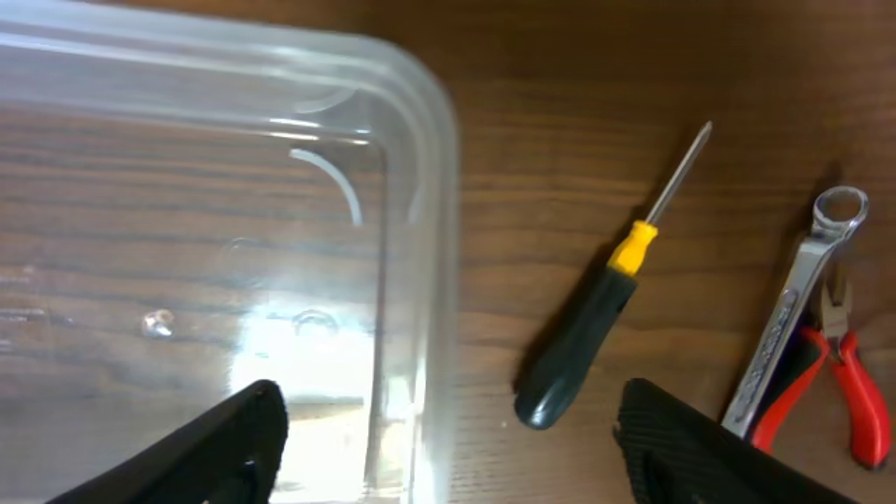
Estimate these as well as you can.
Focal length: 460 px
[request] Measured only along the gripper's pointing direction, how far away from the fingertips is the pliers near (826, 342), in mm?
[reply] 104 millimeters.
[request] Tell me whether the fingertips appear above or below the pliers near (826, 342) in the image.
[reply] The fingertips appear below the pliers near (826, 342) in the image.
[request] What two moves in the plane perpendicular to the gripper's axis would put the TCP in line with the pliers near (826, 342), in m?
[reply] Shift 0.179 meters to the right and 0.056 meters down.
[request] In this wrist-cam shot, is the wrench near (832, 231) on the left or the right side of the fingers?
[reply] Right, judging by the image.
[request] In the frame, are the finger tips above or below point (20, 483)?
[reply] In the frame, the finger tips are above point (20, 483).
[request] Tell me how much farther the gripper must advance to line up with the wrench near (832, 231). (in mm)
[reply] About 116 millimeters along the axis.
